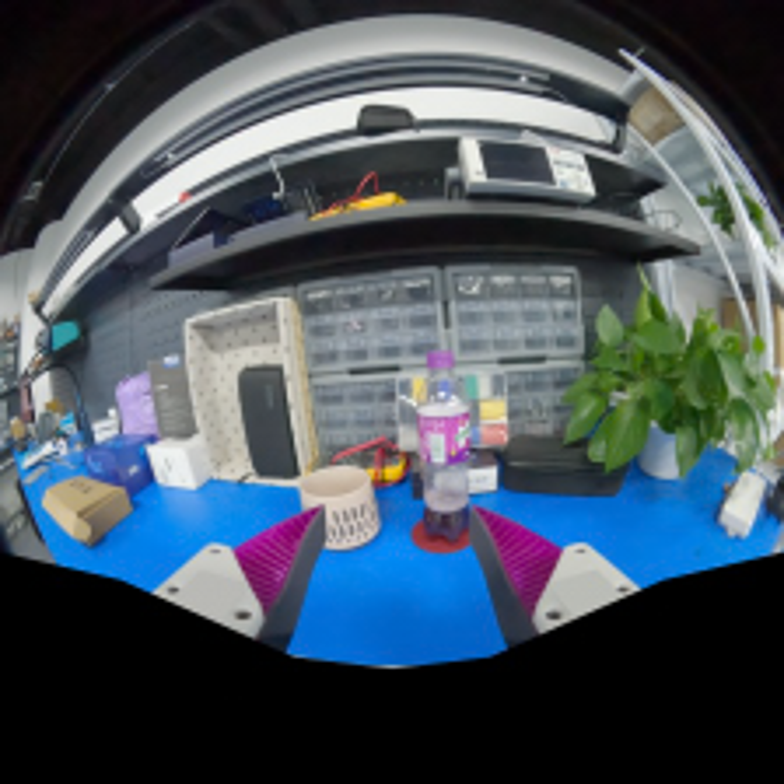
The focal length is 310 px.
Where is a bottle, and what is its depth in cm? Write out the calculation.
Position in the image: (446, 421)
Opposite edges: (421, 446), (467, 446)
Size in the image = 467 − 421 = 46 px
Actual size ≈ 5.0 cm
Distance = focal length × actual size / size in the image = 310 × 5.0 / 46 = 33.7 cm
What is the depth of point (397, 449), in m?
0.56
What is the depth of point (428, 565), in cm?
31.9
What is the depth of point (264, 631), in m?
0.06
